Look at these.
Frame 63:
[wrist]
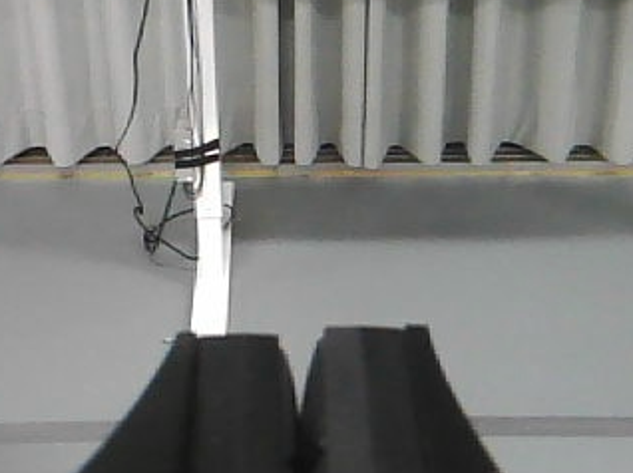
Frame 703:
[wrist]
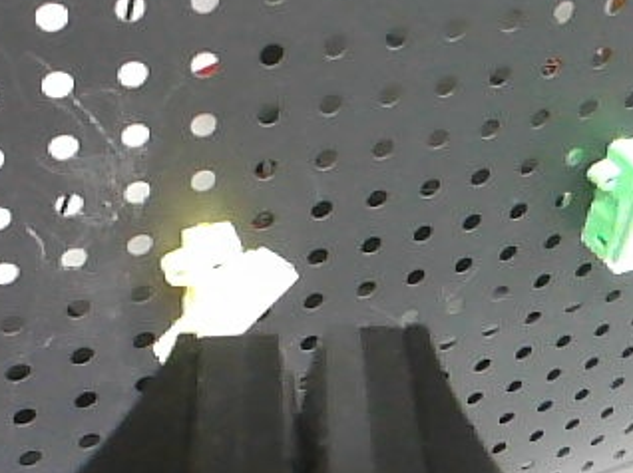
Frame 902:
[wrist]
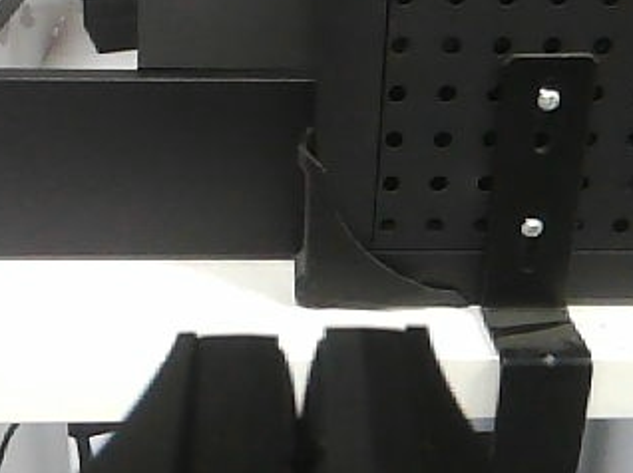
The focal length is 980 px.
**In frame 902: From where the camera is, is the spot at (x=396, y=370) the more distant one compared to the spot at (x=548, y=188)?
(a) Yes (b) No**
b

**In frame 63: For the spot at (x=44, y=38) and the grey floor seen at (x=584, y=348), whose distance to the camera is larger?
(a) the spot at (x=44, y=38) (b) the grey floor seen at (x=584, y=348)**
a

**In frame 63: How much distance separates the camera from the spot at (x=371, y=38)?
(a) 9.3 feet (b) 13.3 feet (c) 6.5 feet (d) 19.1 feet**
c

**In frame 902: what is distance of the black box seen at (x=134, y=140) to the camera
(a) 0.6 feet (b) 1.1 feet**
b

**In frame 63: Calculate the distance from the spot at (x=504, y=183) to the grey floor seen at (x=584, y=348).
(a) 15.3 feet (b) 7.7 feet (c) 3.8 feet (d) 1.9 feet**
d

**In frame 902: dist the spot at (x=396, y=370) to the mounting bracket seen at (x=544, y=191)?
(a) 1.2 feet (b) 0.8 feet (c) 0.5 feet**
b

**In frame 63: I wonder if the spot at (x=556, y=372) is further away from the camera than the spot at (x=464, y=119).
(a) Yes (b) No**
b

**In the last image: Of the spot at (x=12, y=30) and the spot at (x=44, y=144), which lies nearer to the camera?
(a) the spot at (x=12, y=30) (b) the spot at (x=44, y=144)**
b

